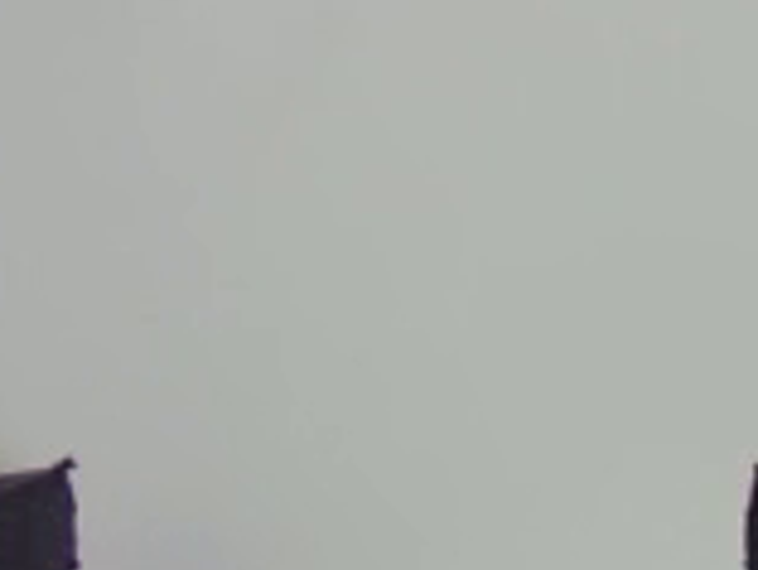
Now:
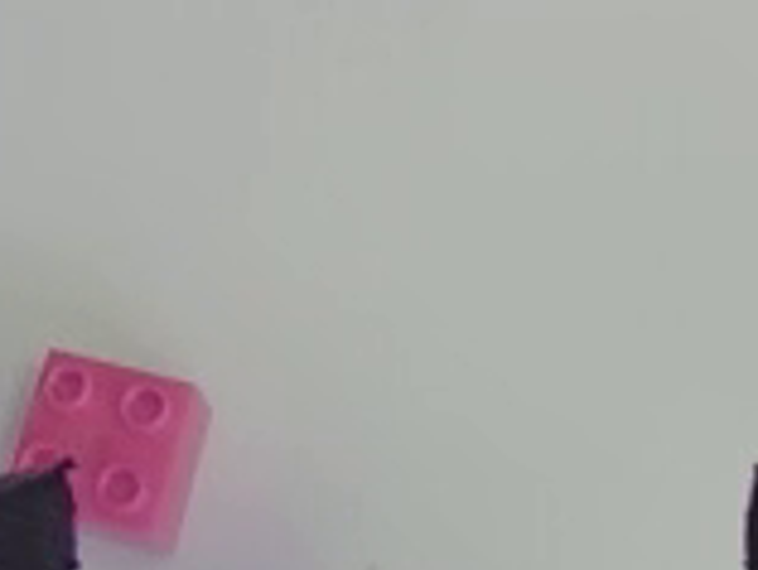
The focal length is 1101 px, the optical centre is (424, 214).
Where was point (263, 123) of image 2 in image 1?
[92, 250]
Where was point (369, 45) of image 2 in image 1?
[182, 172]
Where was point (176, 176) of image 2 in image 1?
[20, 304]
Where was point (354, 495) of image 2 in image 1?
out of view
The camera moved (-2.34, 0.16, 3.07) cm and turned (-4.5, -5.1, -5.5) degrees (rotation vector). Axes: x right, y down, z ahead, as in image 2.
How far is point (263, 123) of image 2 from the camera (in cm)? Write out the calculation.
In image 1: (92, 250)
Lens distortion: too large to triangulate
Estimated depth ≈ 25.1 cm
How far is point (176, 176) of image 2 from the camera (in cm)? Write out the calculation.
In image 1: (20, 304)
Lens distortion: too large to triangulate
Estimated depth ≈ 24.5 cm
